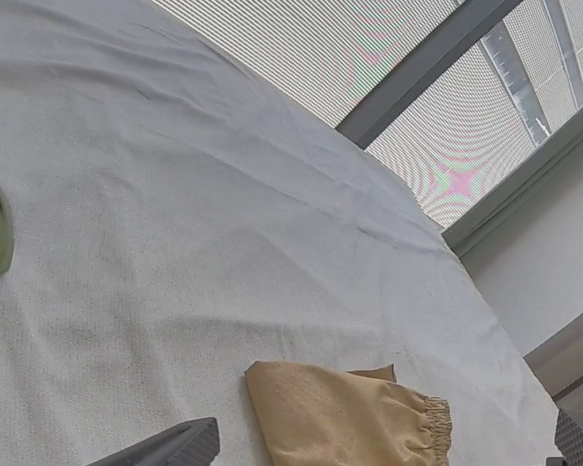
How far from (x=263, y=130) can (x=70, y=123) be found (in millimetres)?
469

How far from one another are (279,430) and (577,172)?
7.330 feet

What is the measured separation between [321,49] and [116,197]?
116.8 cm

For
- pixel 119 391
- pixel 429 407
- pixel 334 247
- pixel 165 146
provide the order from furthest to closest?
1. pixel 334 247
2. pixel 165 146
3. pixel 429 407
4. pixel 119 391

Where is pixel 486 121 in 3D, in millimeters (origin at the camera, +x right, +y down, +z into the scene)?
(971, -584, 1616)

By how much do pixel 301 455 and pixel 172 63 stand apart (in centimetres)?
71.7

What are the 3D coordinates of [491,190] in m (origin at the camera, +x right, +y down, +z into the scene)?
(1.159, -0.263, 1.900)

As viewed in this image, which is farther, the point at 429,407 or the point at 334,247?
the point at 334,247

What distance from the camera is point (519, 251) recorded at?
1.840 meters

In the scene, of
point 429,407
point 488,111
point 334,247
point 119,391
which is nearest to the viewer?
point 119,391

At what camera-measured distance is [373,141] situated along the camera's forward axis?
61.12 inches

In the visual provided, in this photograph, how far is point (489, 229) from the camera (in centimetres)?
196.0

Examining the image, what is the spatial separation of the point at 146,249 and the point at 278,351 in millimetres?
159

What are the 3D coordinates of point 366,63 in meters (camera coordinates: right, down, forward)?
(0.284, -0.697, 1.382)

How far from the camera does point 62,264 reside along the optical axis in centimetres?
27.0

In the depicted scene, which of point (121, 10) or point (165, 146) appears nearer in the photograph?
point (165, 146)

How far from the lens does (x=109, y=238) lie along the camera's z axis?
0.317 m

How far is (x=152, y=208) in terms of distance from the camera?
38.1 cm

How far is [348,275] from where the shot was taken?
57.8cm

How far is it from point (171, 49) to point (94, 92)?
1.227 feet

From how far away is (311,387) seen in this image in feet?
1.001

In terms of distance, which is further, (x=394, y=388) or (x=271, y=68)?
(x=271, y=68)

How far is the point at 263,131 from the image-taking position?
784 mm
